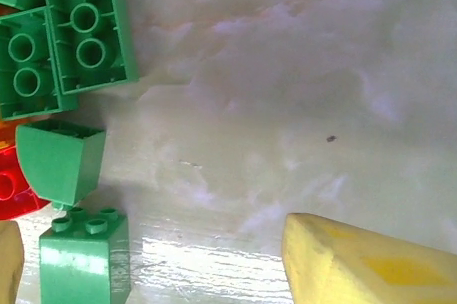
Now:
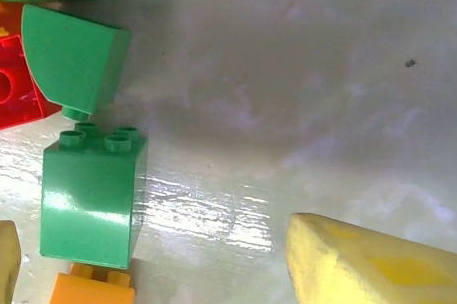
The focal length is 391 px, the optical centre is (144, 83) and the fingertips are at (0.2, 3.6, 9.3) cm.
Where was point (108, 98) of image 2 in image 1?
[92, 186]
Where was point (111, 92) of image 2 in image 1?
[94, 181]
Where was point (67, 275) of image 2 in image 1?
out of view
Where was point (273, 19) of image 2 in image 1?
[216, 112]
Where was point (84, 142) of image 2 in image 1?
[71, 226]
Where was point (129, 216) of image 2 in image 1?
[109, 286]
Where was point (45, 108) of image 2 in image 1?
[39, 202]
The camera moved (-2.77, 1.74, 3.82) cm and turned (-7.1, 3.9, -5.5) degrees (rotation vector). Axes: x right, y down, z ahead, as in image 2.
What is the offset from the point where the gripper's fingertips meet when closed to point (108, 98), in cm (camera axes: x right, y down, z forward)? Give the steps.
Match in image 1: (92, 186)
Lens distortion: small
With the camera's turn undone = (92, 186) rotated by (7.1, -3.9, 5.5) degrees = (59, 130)
Parallax in x = 59 - 108 = -49 px
Pixels from centre = 59 - 144 = -85 px
Depth = (focal length × move right - pixels from centre × move ahead) / parallax = (391 × (-2.77) - (-85) × 3.82) / (-49) = (-1083.07 - (-324.7)) / (-49) = -758.37 / (-49) = 15.5 cm
Right of the camera = (x - centre x) × depth / focal length = (108 - 144) × 15.5 / 391 = -1.4 cm
Down from the camera = (y - centre y) × depth / focal length = (98 - 83) × 15.5 / 391 = 0.6 cm
From the fingertips = (right, down, depth) - fingertips = (-1.4, 0.6, 15.5) - (0.2, 3.6, 9.3) = (-1.6, -3.0, 6.2) cm
Between the fingers? no
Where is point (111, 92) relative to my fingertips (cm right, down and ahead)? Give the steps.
Match in image 1: (94, 181)
Lens distortion: small
With the camera's turn undone = (94, 181) rotated by (7.1, -3.9, 5.5) degrees = (61, 125)
Parallax in x = 61 - 111 = -50 px
Pixels from centre = 61 - 144 = -83 px
Depth = (focal length × move right - pixels from centre × move ahead) / parallax = (391 × (-2.77) - (-83) × 3.82) / (-50) = (-1083.07 - (-317.06)) / (-50) = -766.01 / (-50) = 15.3 cm
Right of the camera = (x - centre x) × depth / focal length = (111 - 144) × 15.3 / 391 = -1.3 cm
Down from the camera = (y - centre y) × depth / focal length = (92 - 83) × 15.3 / 391 = 0.4 cm
From the fingertips = (right, down, depth) - fingertips = (-1.3, 0.4, 15.3) - (0.2, 3.6, 9.3) = (-1.5, -3.2, 6.0) cm
Between the fingers? no
